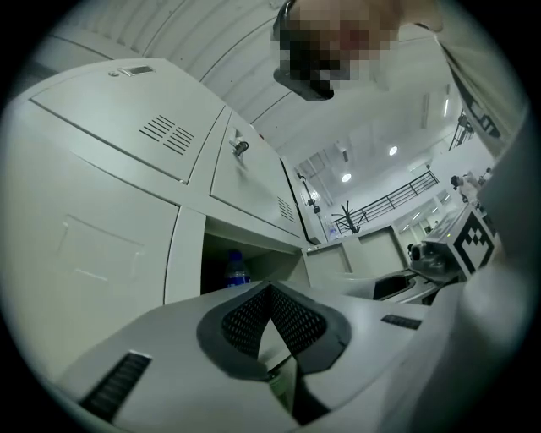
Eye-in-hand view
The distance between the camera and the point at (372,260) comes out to 0.25 metres.
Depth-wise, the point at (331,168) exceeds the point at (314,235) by 4.09 metres.
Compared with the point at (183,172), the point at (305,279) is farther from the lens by 0.16 metres.
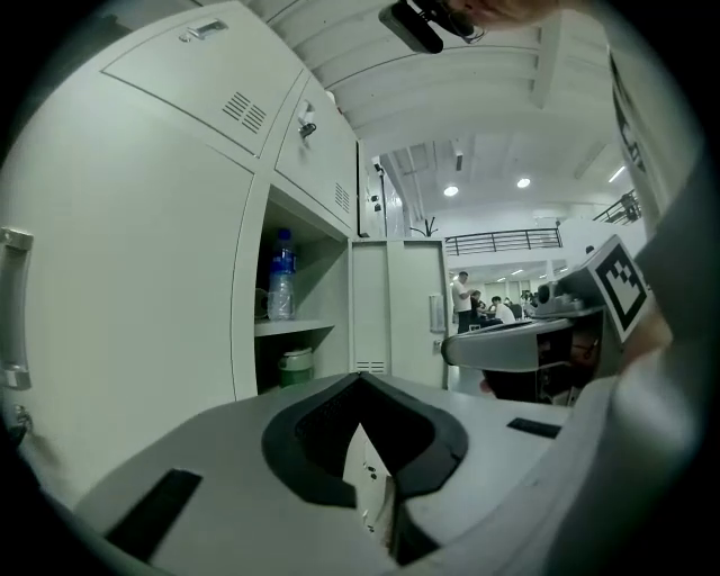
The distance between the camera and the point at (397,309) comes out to 0.40 metres.
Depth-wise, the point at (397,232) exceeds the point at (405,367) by 0.54 metres.
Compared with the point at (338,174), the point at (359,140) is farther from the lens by 0.14 metres.
